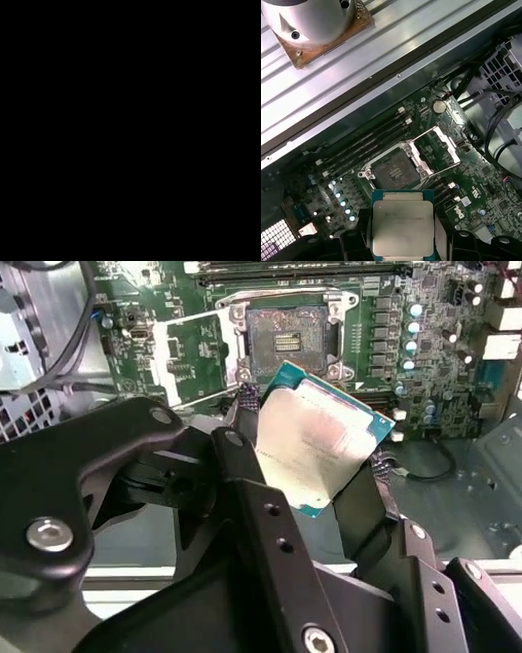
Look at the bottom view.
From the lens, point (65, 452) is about 79 mm away.
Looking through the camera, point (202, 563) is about 92 mm away.
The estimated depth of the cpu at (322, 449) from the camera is 145 mm.
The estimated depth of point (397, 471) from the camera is 320 mm.
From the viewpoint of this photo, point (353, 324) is 302 mm away.
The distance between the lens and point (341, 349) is 307 mm.
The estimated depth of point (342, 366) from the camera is 315 mm.
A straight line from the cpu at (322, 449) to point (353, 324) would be 189 mm long.
